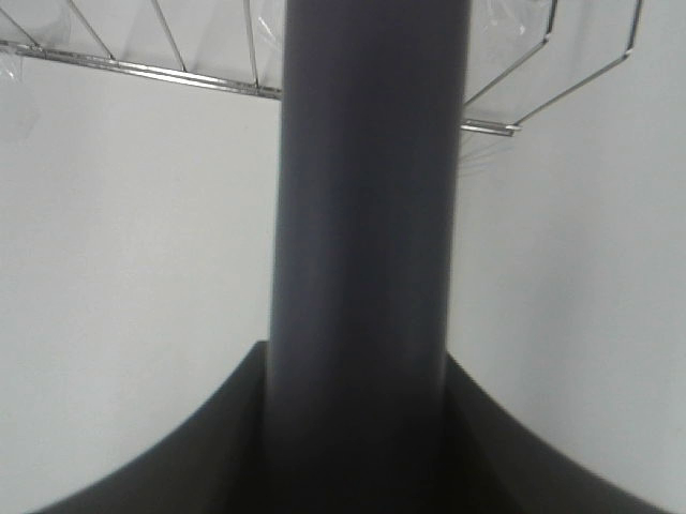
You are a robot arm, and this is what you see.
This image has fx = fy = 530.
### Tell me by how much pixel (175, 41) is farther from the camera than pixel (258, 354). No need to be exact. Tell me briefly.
Pixel (175, 41) sits 179 mm further back.

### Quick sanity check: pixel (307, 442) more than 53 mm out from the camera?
yes

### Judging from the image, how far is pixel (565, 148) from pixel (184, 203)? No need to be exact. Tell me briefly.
They're about 219 mm apart.

